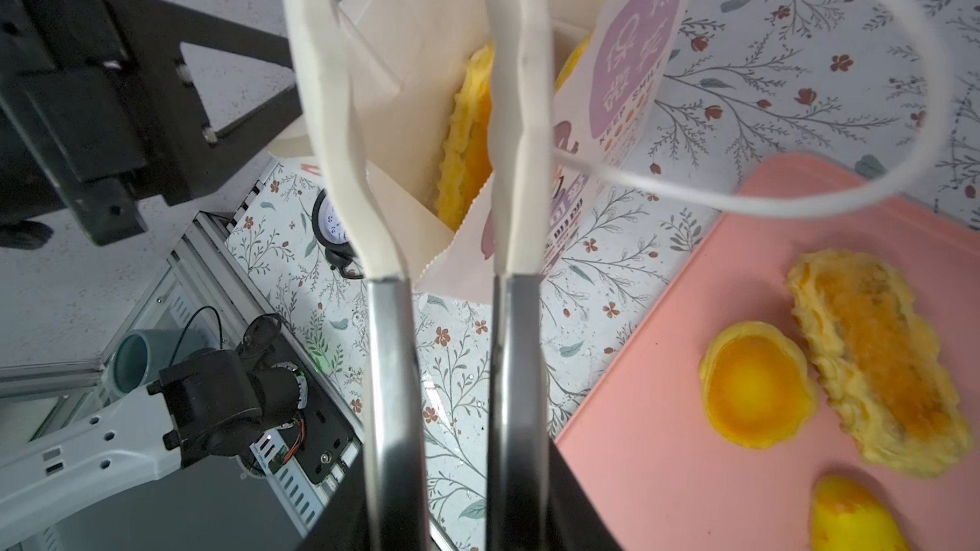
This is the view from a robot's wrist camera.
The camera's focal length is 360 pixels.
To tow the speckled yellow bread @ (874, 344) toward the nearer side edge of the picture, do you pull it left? no
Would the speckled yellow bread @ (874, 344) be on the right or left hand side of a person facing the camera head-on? left
